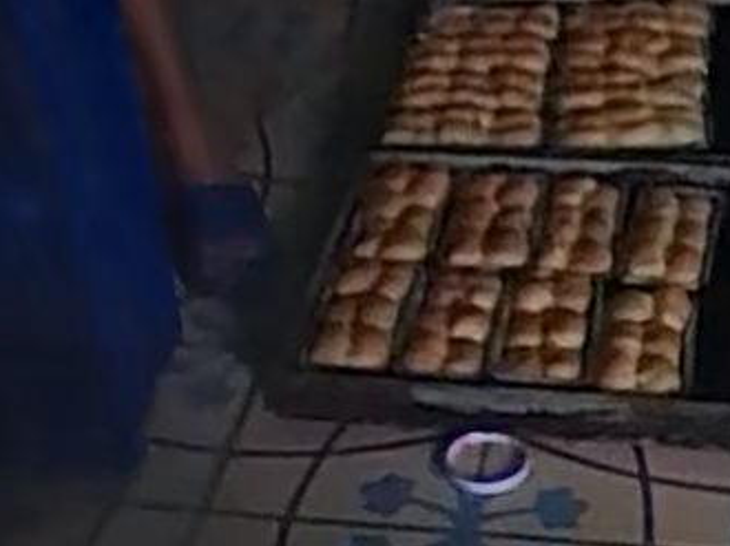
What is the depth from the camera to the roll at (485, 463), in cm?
150.3
